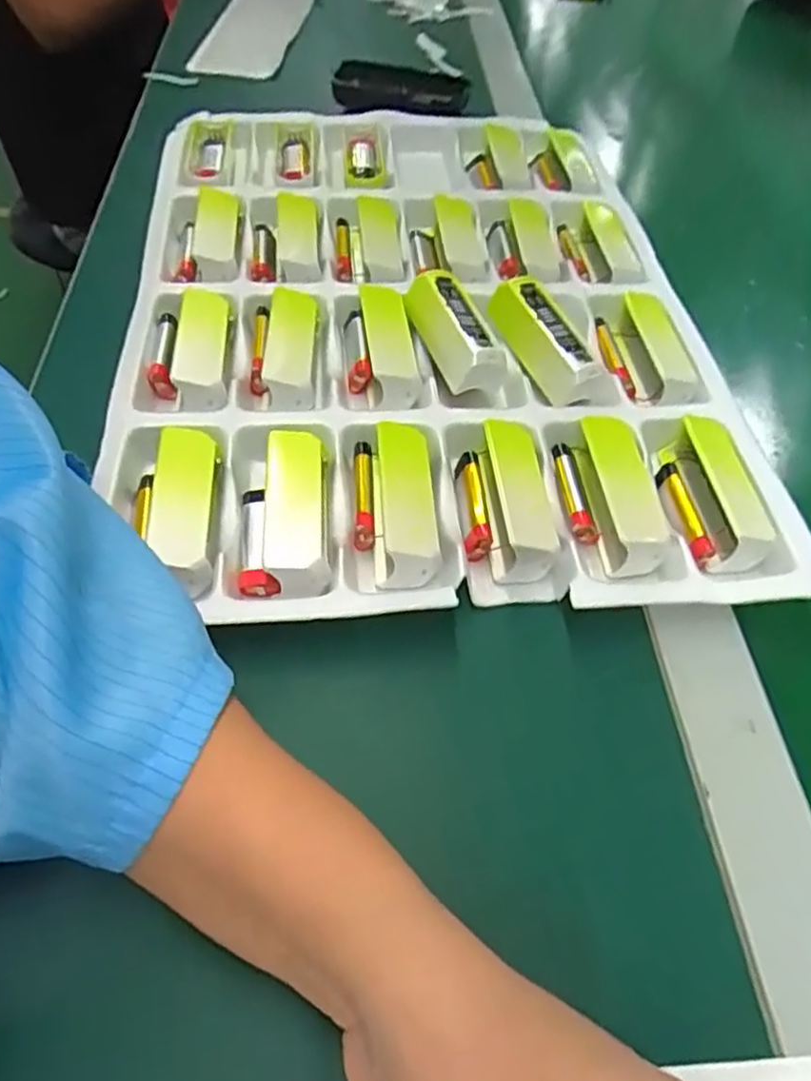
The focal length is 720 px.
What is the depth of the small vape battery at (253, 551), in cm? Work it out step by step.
Edges: (259, 490), (258, 598)
Physical size ≈ 4.7 cm
Apparent size = sqrt((259 - 258)^2 + (598 - 490)^2) = 108 px
Depth = focal length * physical size / apparent size = 720 * 4.7 / 108 = 31.3 cm
